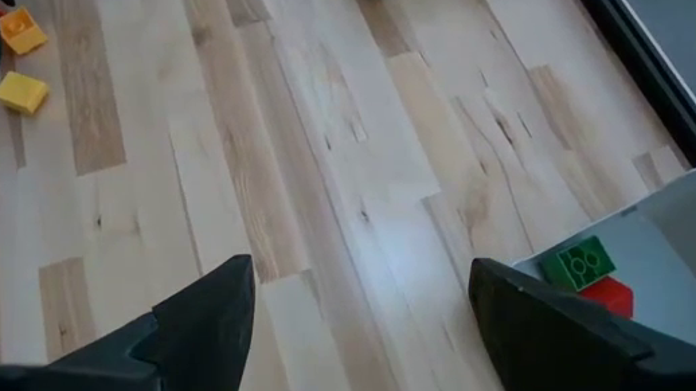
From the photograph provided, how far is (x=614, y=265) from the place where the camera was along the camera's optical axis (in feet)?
1.23

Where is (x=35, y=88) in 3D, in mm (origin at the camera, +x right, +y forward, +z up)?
(-293, 391, 101)

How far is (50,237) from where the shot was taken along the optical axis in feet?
1.19

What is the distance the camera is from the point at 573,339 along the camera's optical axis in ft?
0.23

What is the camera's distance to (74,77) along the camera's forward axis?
41.9 cm

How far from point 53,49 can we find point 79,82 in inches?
2.15

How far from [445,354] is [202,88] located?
1.074 feet

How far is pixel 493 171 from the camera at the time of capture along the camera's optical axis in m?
0.41

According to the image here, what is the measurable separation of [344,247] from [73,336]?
23.2 cm

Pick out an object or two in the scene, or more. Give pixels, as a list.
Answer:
- red block [612, 297]

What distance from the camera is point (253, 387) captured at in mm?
330

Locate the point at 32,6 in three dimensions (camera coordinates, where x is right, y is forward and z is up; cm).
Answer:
(-33.8, 44.7, 20.4)

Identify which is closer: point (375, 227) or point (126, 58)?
point (375, 227)

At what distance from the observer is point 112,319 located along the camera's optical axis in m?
0.34

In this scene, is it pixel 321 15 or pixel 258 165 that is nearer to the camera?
pixel 258 165

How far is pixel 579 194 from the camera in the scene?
40.0 cm

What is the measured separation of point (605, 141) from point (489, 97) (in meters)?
0.11

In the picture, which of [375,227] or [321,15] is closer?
[375,227]
